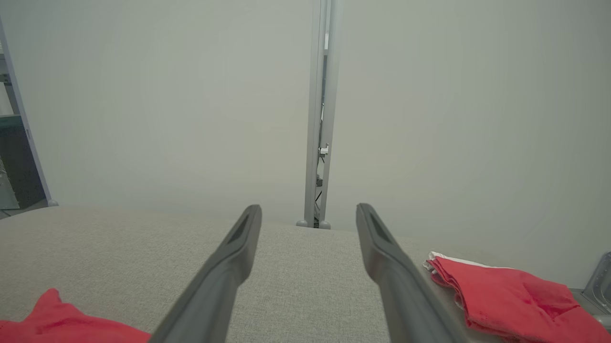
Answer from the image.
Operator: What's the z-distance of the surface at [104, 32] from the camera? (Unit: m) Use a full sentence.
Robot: The surface at [104, 32] sits 0.639 m from the camera.
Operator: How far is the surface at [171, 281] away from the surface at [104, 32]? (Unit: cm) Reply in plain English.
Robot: Straight-line distance, the surface at [171, 281] to the surface at [104, 32]: 74.5 cm.
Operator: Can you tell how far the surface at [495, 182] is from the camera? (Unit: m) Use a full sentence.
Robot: The surface at [495, 182] sits 0.660 m from the camera.
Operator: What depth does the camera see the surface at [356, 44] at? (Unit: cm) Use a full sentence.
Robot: The camera sees the surface at [356, 44] at a depth of 60.9 cm.
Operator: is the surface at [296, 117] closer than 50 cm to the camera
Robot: no
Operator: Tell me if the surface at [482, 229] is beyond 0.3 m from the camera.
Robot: yes
